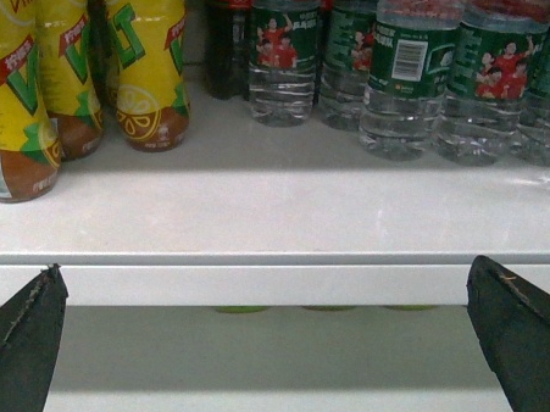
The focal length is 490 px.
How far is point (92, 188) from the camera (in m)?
0.393
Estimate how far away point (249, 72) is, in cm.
48.7
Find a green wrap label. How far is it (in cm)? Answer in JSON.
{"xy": [412, 57], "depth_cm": 38.3}
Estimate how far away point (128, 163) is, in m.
0.428
